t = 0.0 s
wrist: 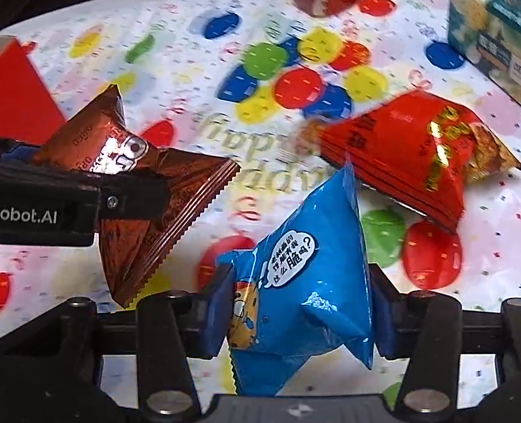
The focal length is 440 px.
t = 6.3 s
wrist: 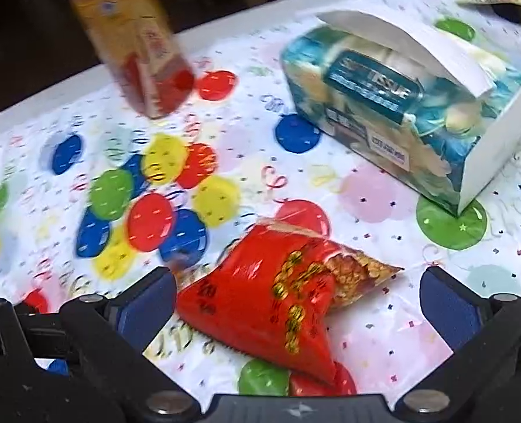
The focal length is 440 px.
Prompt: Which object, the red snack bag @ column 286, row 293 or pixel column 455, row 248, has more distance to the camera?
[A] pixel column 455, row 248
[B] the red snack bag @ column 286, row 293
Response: A

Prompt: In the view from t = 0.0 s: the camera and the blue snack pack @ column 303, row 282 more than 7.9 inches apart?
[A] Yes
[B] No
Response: B

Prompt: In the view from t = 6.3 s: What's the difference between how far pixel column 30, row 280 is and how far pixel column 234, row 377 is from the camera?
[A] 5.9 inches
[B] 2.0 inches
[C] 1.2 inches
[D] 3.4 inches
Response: D

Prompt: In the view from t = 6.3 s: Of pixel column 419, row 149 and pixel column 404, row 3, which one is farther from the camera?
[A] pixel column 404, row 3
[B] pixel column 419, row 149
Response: A

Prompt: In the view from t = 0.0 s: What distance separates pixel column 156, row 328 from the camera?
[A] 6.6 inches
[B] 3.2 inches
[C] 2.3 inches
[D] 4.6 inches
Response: B

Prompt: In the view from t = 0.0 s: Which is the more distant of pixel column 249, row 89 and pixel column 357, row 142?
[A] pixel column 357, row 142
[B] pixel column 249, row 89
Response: B

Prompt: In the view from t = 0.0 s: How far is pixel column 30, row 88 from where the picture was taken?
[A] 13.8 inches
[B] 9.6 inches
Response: A

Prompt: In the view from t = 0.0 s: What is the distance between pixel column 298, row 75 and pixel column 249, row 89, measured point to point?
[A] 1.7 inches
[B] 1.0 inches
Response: A

